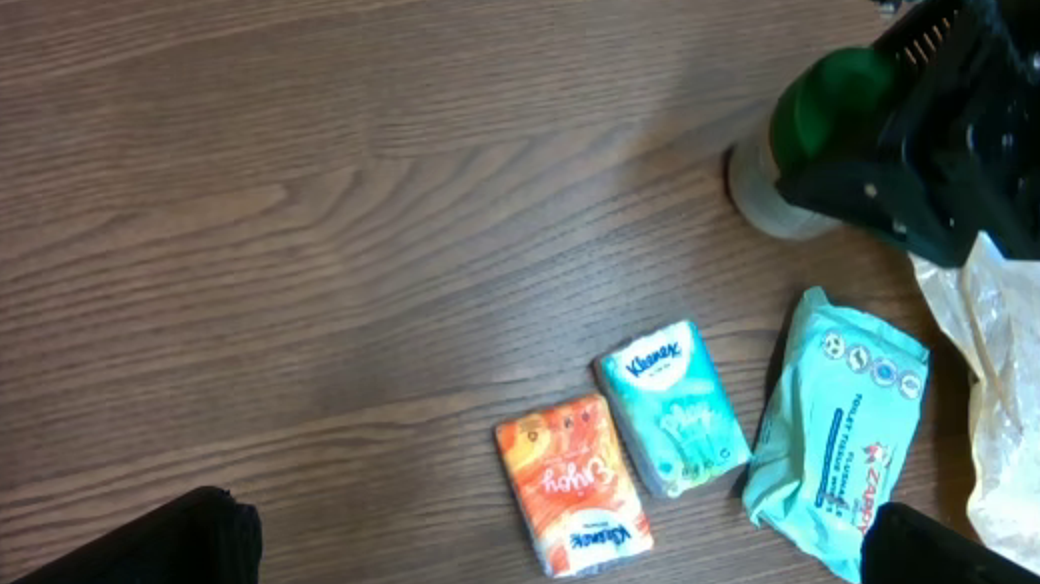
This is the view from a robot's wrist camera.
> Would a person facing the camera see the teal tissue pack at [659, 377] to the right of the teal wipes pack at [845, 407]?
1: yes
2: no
1: yes
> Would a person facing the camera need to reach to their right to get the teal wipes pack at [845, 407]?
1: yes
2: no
2: no
